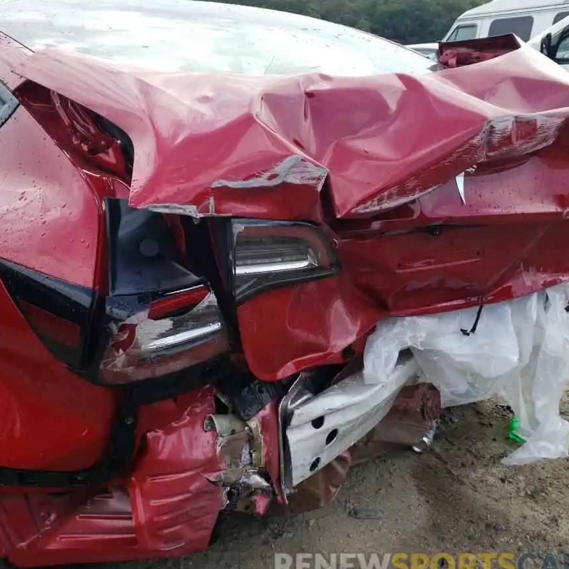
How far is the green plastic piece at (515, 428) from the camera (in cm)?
245.2
